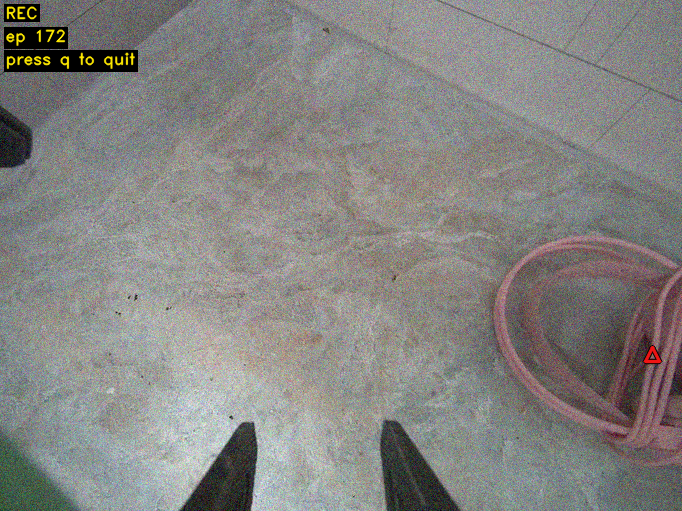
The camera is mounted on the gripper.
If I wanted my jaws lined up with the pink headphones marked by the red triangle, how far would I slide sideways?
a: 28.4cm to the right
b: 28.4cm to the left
a
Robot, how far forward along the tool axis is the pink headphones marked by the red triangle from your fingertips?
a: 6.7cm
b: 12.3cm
b
